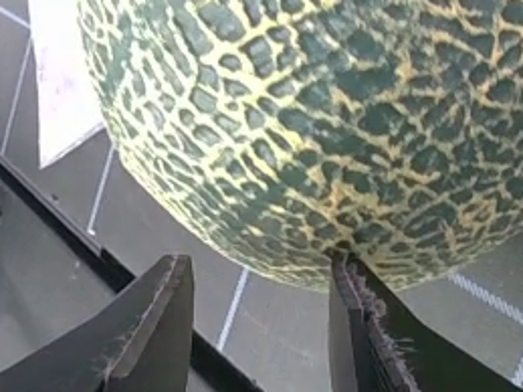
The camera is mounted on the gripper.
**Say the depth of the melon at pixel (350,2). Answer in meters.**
about 0.121 meters

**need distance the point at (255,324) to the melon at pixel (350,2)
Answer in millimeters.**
about 176 millimeters

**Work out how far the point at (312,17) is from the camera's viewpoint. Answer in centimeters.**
about 12.2 centimeters

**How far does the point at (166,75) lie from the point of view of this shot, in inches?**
about 5.3 inches

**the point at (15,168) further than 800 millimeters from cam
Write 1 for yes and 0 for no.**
0

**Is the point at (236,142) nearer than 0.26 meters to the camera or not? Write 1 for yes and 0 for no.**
1

